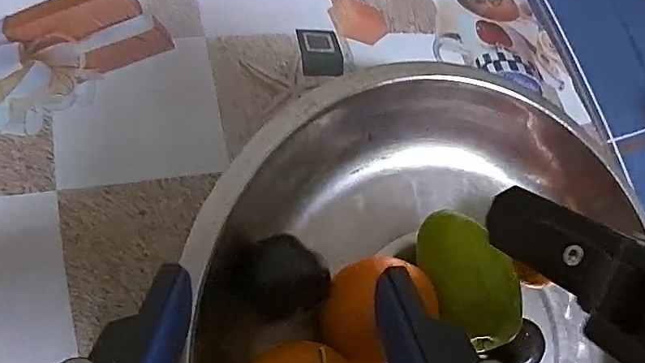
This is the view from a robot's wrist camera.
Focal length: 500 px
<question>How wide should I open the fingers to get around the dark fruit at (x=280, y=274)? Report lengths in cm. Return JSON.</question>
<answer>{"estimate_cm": 2.6}</answer>
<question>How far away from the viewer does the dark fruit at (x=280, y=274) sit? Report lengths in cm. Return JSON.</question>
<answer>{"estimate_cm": 15.3}</answer>
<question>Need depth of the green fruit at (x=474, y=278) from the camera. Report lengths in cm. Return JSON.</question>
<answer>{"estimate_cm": 15.8}</answer>
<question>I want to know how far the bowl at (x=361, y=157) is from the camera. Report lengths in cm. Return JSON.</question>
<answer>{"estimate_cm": 19.6}</answer>
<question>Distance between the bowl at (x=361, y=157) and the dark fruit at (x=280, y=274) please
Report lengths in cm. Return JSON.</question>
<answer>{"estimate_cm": 6.5}</answer>
